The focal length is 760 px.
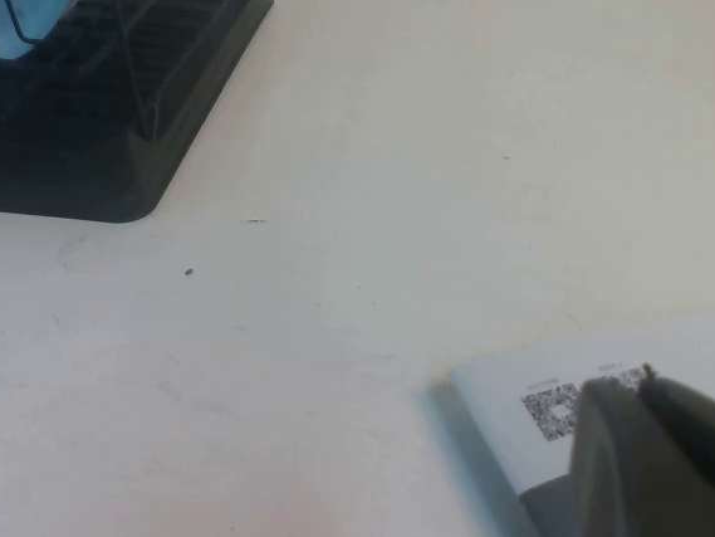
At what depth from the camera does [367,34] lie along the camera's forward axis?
1.803 feet

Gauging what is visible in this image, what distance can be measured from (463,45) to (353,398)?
0.330 m

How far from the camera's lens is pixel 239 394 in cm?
28.6

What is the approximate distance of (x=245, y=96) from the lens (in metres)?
0.475

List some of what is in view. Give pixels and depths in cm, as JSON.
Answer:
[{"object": "blue plate", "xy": [24, 4], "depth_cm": 42.9}, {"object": "QR code", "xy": [539, 399], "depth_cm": 27.4}]

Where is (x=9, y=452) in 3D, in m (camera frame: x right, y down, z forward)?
(-0.122, 0.065, 0.264)

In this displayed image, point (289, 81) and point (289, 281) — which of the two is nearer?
point (289, 281)

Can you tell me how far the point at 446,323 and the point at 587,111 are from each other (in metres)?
0.210

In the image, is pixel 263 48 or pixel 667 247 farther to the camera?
pixel 263 48

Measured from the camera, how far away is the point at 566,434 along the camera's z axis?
259 mm

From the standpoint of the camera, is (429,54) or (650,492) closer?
(650,492)

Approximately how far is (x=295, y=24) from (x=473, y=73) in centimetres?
14.5

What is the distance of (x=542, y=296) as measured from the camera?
33.1 centimetres

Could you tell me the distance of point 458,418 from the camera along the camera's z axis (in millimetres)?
279

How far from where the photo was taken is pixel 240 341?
1.009 ft

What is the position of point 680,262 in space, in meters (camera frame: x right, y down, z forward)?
(0.146, -0.003, 0.349)

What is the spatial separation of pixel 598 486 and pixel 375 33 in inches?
19.26

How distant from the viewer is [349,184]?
0.399m
